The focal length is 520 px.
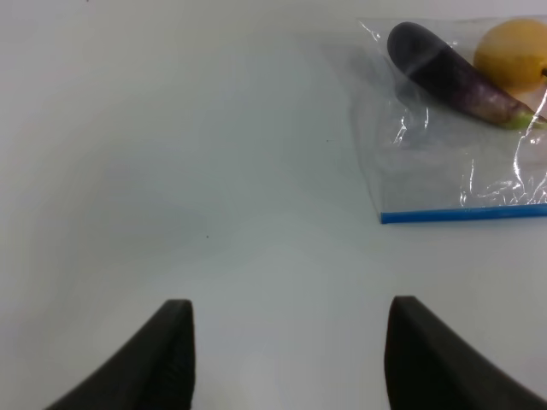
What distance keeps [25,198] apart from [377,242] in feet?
0.863

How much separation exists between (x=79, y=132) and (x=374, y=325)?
28.1 centimetres

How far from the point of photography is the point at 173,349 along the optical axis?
101mm

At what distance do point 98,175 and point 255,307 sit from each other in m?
0.165

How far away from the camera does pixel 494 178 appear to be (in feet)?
1.375

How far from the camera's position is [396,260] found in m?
0.370

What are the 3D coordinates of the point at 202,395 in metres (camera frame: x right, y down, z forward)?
(-0.045, 0.111, 0.309)

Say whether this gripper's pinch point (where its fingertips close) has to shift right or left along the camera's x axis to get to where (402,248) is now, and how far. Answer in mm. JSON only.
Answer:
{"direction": "right", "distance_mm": 87}

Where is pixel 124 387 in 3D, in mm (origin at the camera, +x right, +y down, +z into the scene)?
(-25, 29, 84)

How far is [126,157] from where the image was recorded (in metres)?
0.416

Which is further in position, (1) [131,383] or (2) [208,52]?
(2) [208,52]

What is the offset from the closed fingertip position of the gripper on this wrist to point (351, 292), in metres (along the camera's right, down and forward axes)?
(0.047, 0.027, 0.230)

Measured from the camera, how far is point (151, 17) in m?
0.530

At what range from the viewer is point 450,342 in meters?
0.102

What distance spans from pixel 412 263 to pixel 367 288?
40 mm

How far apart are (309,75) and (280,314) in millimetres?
241

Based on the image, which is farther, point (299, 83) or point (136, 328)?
point (299, 83)

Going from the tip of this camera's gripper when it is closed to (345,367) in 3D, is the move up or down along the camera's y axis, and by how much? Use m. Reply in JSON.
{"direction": "down", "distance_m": 0.068}

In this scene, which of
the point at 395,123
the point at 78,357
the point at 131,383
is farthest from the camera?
the point at 395,123

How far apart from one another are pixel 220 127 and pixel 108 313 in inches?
7.09

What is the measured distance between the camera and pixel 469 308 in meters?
0.349

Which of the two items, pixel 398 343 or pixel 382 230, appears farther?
pixel 382 230

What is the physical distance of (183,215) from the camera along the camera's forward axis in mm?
386

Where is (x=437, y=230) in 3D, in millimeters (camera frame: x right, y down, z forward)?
(118, 16, 388)

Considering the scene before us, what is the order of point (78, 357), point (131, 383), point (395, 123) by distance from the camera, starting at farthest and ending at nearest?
point (395, 123) → point (78, 357) → point (131, 383)

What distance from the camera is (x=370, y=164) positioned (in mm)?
422

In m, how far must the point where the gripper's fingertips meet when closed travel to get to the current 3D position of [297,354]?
0.212
